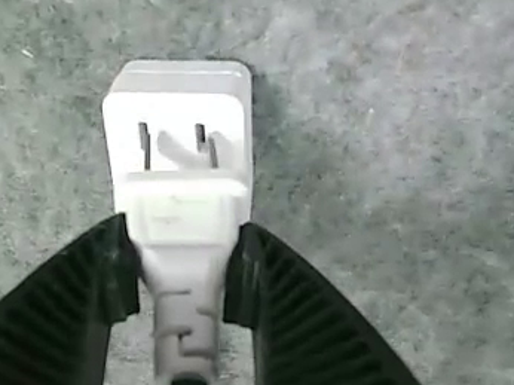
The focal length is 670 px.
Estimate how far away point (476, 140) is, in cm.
14.9
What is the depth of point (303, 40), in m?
0.14
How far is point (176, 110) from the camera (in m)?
0.13
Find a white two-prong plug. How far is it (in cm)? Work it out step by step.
Position in the image: (176, 118)
Endpoints: (127, 220), (247, 220)
Size in the image = 247 - 127 = 120 px
Actual size ≈ 2.1 cm
Distance from the camera = focal length × actual size / size in the image = 670 × 2.1 / 120 = 11.7 cm
